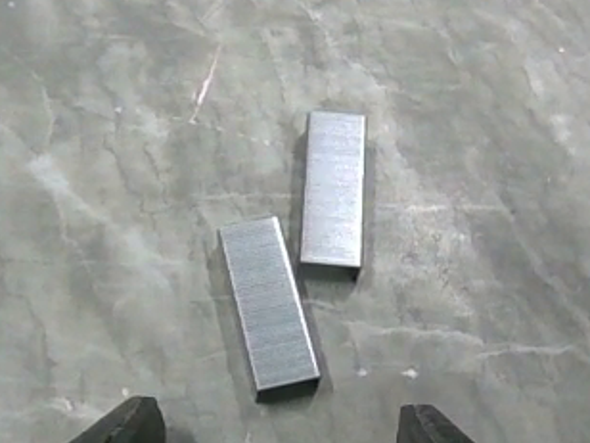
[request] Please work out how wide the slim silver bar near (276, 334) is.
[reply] 12 mm
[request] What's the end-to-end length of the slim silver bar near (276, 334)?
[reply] 33 mm
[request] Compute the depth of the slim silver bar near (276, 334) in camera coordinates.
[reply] 156 mm
